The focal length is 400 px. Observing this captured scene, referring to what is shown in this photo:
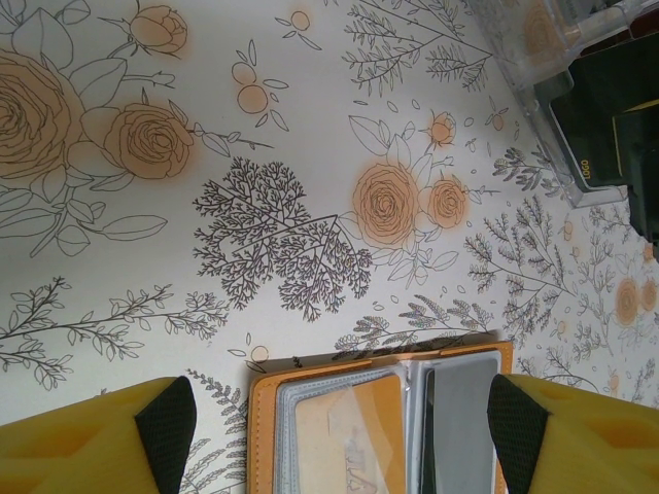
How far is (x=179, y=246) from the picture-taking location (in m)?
0.146

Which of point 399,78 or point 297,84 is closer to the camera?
point 297,84

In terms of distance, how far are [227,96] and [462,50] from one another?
0.459 feet

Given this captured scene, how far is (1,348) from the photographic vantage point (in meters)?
0.120

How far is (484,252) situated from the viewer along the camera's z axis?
0.233 meters

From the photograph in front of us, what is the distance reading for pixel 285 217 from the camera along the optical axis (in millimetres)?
167

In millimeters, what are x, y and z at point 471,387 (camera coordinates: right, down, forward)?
(74, 75, 214)

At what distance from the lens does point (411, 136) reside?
0.202 metres

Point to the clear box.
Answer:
[535, 62]

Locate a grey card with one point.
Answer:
(458, 422)

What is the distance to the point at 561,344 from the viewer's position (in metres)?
0.277

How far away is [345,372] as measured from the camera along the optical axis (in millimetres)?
177

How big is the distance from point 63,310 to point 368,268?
0.397 feet

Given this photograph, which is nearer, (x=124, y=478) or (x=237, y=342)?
(x=124, y=478)

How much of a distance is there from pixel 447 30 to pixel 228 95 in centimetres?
13.2

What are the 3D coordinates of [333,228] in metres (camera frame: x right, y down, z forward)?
(0.000, -0.008, 0.179)

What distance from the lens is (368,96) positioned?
0.616ft

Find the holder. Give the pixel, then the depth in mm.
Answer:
[376,384], 179 mm

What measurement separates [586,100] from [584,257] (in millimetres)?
118

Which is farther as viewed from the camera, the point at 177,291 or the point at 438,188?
the point at 438,188
